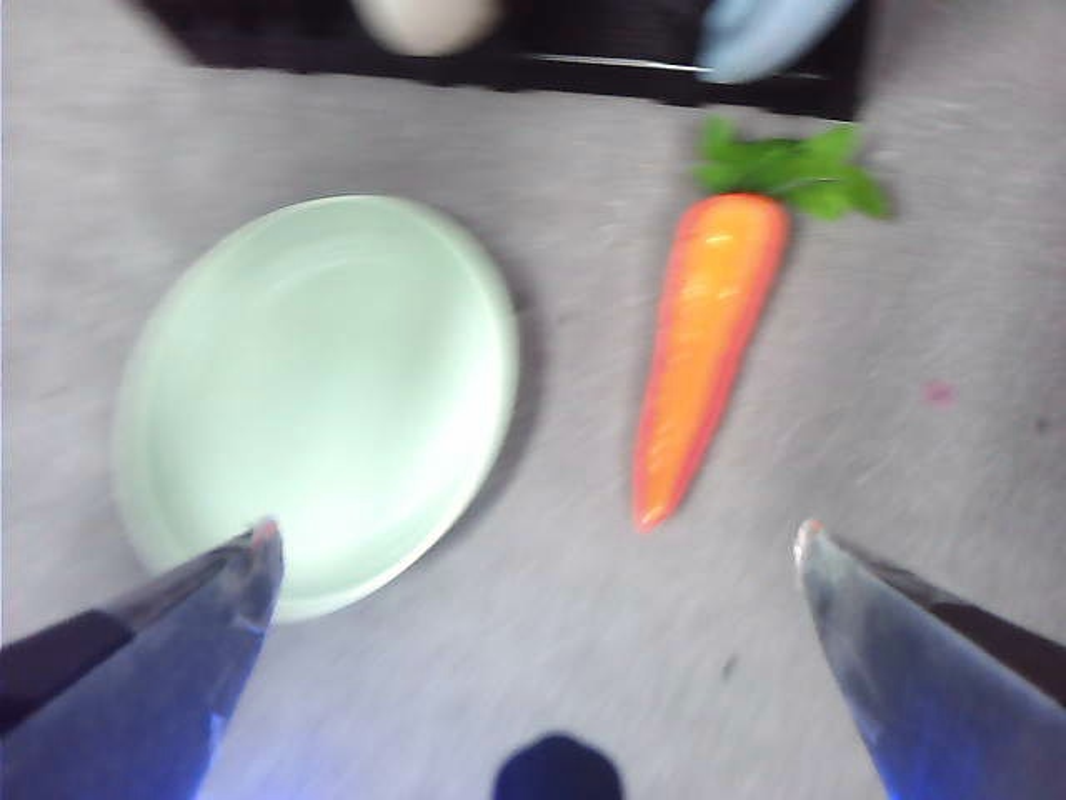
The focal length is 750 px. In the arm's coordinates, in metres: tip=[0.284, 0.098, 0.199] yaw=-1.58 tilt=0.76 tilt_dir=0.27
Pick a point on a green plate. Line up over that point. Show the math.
Green plate: at (318, 392)
Going straight down, the gripper lands at: (657, 620)
Gap right in the picture ≈ -0.162 m
Gap up in the picture ≈ 0.110 m
Picture right, in the arm's axes = (cos(yaw), sin(yaw)) = (cos(-1.58), sin(-1.58)) = (-0.009, -1.000)
Picture up, in the arm's axes = (-sin(yaw), cos(yaw)) = (1.000, -0.009)
Move = gap right · picture right + gap up · picture up = -0.162 · (-0.009, -1.000) + 0.110 · (1.000, -0.009) = (0.111, 0.161) m
Target = tip + move = (0.284, 0.098) + (0.111, 0.161) = (0.395, 0.259) m
Distance to move = √(0.111² + 0.161²) = 0.196 m
Lined up before moving (within 0.02 m)? 0.196 ≥ 0.02, so no
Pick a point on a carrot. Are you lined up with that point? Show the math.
Carrot: at (708, 350)
Going straight down, the gripper lands at: (657, 620)
Gap right in the picture ≈ 0.028 m
Gap up in the picture ≈ 0.100 m
Picture right, in the arm's axes = (cos(yaw), sin(yaw)) = (cos(-1.58), sin(-1.58)) = (-0.009, -1.000)
Picture up, in the arm's axes = (-sin(yaw), cos(yaw)) = (1.000, -0.009)
Move = gap right · picture right + gap up · picture up = 0.028 · (-0.009, -1.000) + 0.100 · (1.000, -0.009) = (0.100, -0.029) m
Target = tip + move = (0.284, 0.098) + (0.100, -0.029) = (0.384, 0.069) m
Distance to move = √(0.100² + (-0.029)²) = 0.104 m
Lined up (within 0.02 m)? 0.104 ≥ 0.02, so no
